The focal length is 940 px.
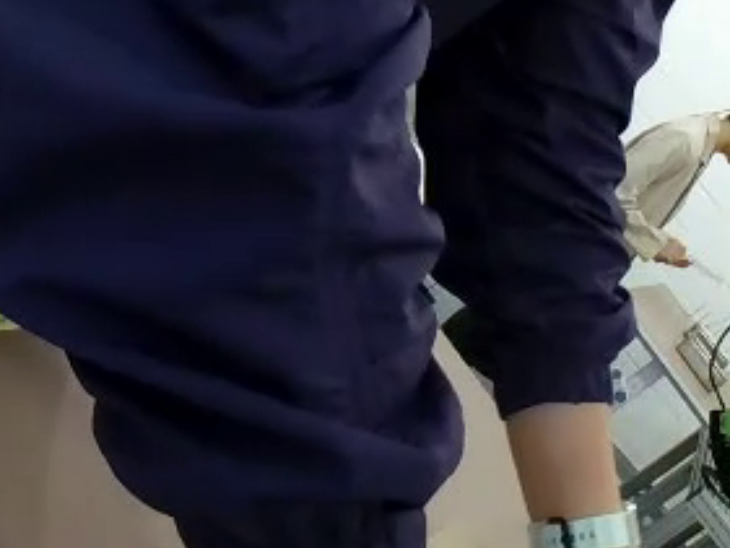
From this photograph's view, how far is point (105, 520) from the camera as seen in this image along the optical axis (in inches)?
18.73

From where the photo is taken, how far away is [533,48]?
562mm

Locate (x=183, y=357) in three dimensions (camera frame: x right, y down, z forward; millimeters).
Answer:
(-52, 22, 265)

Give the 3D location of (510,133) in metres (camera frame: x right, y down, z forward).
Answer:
(0.087, -0.087, 0.571)

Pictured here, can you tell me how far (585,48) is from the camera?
555mm

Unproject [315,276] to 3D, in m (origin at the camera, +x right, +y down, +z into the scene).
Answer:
(-0.014, 0.001, 0.265)

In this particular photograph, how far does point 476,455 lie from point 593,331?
366 millimetres

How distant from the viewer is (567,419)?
56.0 centimetres

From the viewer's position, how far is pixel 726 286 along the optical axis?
3852 millimetres

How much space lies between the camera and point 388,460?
0.273m

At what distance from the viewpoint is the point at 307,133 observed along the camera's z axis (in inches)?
9.89

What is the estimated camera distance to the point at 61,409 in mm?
508

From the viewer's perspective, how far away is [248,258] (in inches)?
10.20
